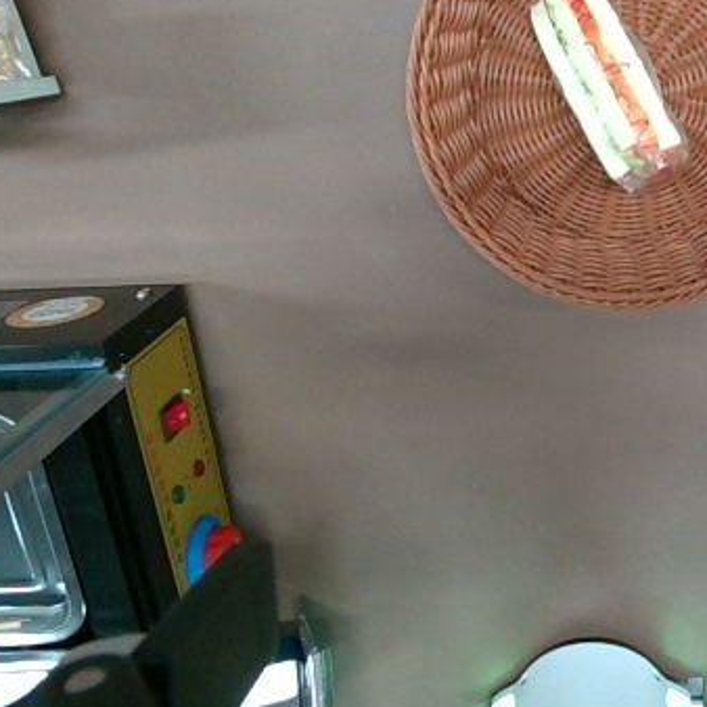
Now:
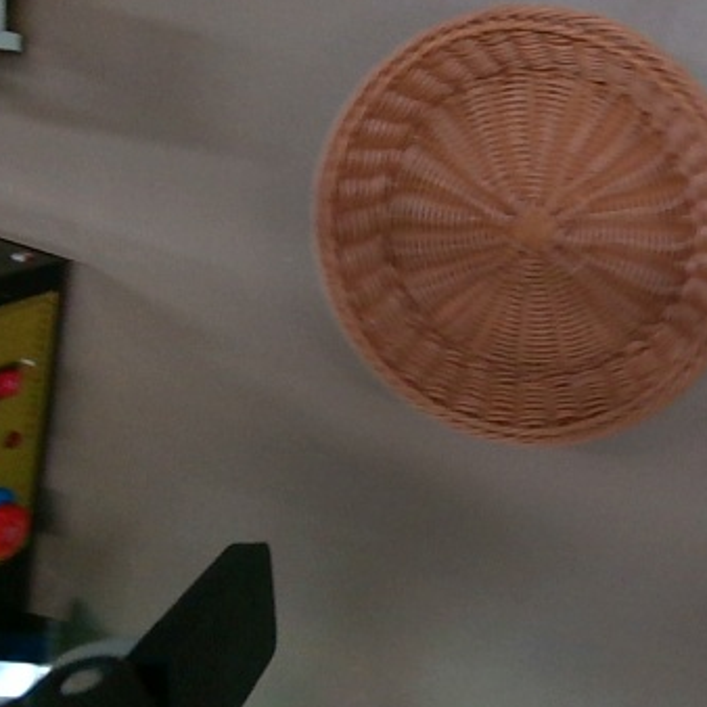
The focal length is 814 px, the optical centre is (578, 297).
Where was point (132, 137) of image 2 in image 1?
[201, 141]
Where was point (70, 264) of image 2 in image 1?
[184, 287]
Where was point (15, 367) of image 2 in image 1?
[179, 398]
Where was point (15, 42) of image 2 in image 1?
[55, 85]
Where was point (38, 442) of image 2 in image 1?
[217, 464]
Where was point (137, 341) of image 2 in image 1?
[274, 339]
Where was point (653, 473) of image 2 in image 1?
out of view
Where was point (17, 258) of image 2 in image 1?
[140, 296]
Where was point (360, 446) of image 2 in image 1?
[521, 364]
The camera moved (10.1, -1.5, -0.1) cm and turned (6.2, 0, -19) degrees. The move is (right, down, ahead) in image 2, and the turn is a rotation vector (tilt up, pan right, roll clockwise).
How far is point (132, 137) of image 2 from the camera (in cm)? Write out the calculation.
In image 1: (201, 141)
Lens distortion: small
Without the rotation = (201, 141) rotated by (-6.2, 0, 19) degrees = (265, 118)
Disparity in x = 265 - 132 = 133 px
Pixels from centre = 265 - 578 = -313 px
Depth = (focal length * move right - pixels from centre * move ahead) / disparity = (814 * 10.1 - (-313) * (-0.1)) / 133 = (8221.4 - 31.3) / 133 = 8190.1 / 133 = 61.6 cm
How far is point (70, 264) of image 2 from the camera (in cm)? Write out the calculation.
In image 1: (184, 287)
Lens distortion: small
Without the rotation = (184, 287) rotated by (-6.2, 0, 19) degrees = (196, 246)
Disparity in x = 196 - 70 = 126 px
Pixels from centre = 196 - 578 = -382 px
Depth = (focal length * move right - pixels from centre * move ahead) / disparity = (814 * 10.1 - (-382) * (-0.1)) / 126 = (8221.4 - 38.2) / 126 = 8183.2 / 126 = 64.9 cm
